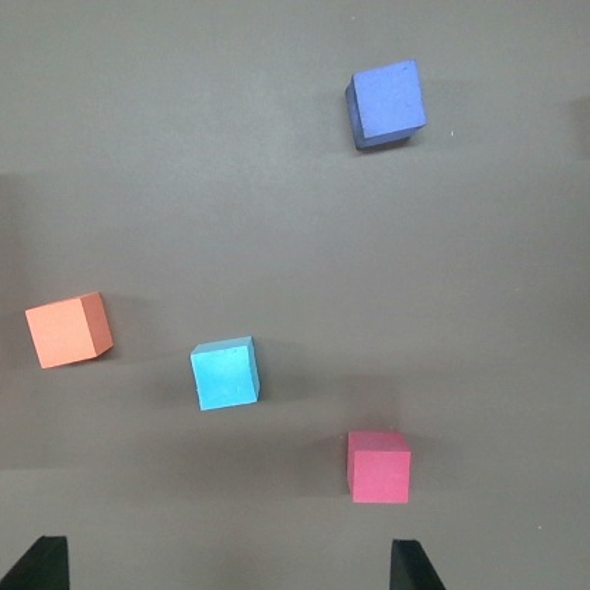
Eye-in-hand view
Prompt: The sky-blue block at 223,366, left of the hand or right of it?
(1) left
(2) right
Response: 1

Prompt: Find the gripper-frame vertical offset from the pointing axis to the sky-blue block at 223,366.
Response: 0.7 cm up

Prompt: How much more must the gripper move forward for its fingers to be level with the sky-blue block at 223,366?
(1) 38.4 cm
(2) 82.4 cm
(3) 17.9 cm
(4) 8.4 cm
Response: 1

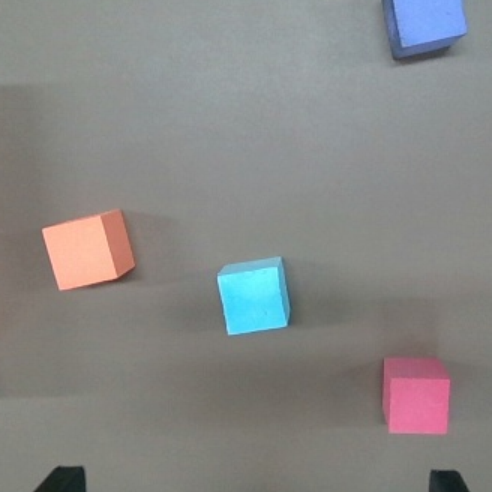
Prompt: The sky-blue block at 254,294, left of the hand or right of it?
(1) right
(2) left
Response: 2

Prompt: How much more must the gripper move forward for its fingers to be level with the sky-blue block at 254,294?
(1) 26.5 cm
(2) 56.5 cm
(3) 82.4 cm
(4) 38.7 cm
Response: 4

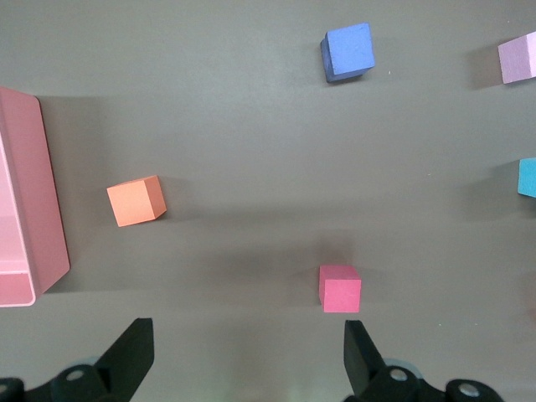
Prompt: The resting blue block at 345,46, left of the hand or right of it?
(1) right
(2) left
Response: 1

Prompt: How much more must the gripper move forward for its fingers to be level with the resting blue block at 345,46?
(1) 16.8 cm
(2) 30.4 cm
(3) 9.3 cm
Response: 2

